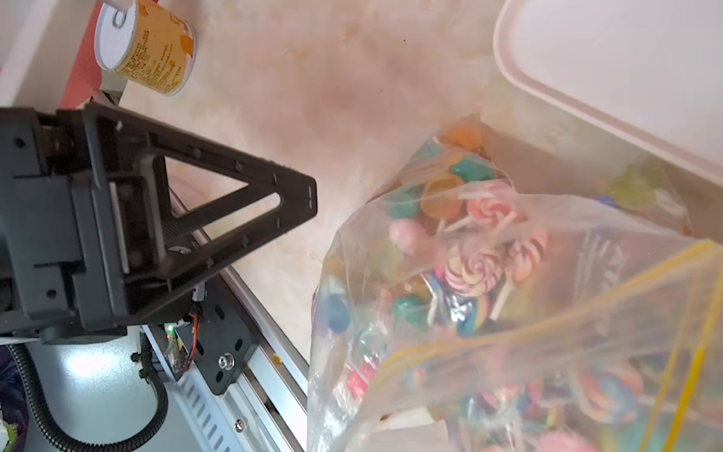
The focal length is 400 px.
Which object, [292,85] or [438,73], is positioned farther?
[292,85]

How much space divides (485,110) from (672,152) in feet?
0.312

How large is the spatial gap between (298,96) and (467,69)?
13.6 centimetres

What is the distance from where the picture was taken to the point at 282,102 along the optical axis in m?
0.344

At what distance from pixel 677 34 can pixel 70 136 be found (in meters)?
0.266

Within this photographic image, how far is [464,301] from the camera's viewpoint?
0.178 meters

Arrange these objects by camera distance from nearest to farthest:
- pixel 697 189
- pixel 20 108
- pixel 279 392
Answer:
pixel 20 108 → pixel 697 189 → pixel 279 392

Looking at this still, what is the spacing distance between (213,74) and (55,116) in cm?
28.6

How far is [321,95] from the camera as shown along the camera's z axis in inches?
12.68

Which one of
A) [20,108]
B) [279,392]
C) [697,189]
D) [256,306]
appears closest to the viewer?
[20,108]

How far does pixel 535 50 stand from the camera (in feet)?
0.798

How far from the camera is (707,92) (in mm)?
200

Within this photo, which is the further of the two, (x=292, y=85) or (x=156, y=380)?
(x=156, y=380)

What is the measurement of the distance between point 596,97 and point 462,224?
10.2 centimetres

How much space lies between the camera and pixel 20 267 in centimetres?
12.5

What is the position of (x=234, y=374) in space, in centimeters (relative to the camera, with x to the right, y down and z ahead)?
(-10.6, 11.6, 32.3)

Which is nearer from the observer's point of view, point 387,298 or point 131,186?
point 131,186

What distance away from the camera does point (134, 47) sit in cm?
37.2

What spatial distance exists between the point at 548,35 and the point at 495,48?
0.090 ft

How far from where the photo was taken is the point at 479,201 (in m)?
0.191

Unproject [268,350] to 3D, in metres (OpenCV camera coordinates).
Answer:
(-0.077, 0.095, 0.320)

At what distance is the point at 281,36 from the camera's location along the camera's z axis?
0.354 meters

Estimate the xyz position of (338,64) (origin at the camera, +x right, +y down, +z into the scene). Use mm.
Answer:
(-19, -113, 317)
